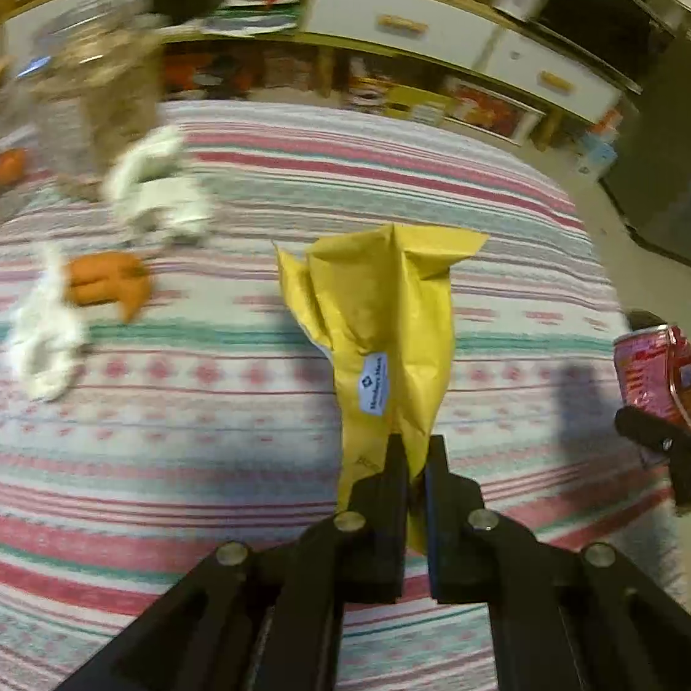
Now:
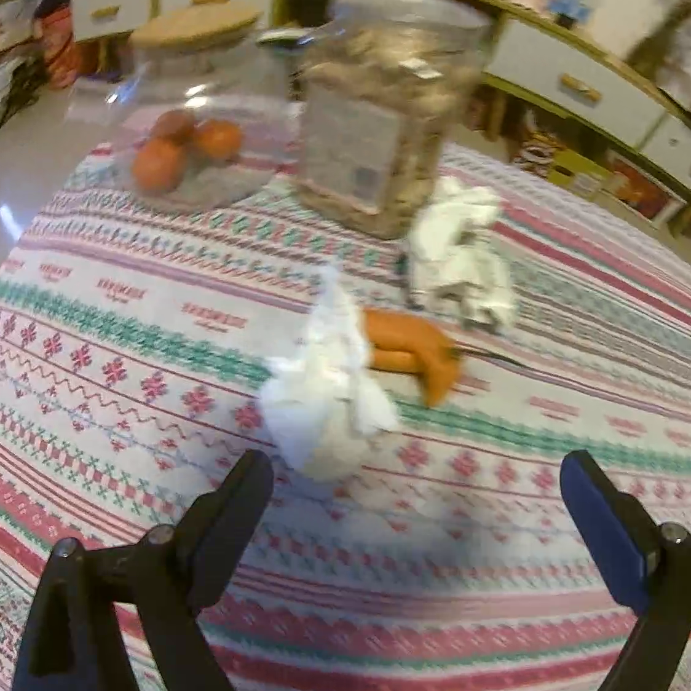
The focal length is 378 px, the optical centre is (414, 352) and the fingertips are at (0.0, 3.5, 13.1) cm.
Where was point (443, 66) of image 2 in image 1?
[109, 46]
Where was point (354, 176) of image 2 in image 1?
[75, 158]
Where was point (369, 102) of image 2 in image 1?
[63, 99]
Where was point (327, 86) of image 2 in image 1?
[39, 99]
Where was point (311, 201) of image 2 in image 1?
[67, 190]
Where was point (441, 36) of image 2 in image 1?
[102, 25]
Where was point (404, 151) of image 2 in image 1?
[95, 124]
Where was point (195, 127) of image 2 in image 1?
out of view
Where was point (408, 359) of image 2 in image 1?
[102, 288]
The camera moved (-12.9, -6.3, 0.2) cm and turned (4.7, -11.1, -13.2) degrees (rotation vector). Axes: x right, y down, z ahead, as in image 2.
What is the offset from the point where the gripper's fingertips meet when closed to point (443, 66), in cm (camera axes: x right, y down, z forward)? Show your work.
Same point in image 1: (109, 46)
Lens distortion: too large to triangulate
Estimated depth ≈ 15.4 cm
Right of the camera ≈ 1.5 cm
Down from the camera ≈ -14.8 cm
Offset = (right, down, depth) - fingertips = (1.5, -14.8, 15.4) - (0.0, 3.5, 13.1) = (1.5, -18.3, 2.3) cm
Between the fingers? no
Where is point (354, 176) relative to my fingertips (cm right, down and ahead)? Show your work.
Same point in image 1: (75, 158)
Lens distortion: too large to triangulate
Estimated depth ≈ 20.1 cm
Right of the camera ≈ -3.5 cm
Down from the camera ≈ -10.3 cm
Offset = (right, down, depth) - fingertips = (-3.5, -10.3, 20.1) - (0.0, 3.5, 13.1) = (-3.5, -13.8, 7.0) cm
Between the fingers? no
